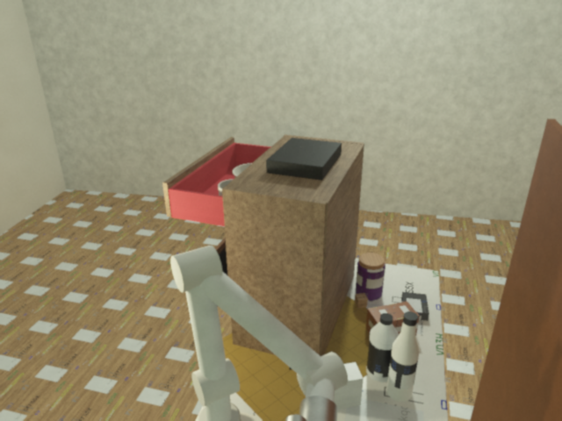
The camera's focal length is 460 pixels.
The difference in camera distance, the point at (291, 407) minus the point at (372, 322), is -7 inches.
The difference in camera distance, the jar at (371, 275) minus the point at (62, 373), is -36 inches.
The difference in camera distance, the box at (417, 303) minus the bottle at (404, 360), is 13 inches.
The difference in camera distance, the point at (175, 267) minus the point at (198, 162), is -15 inches.
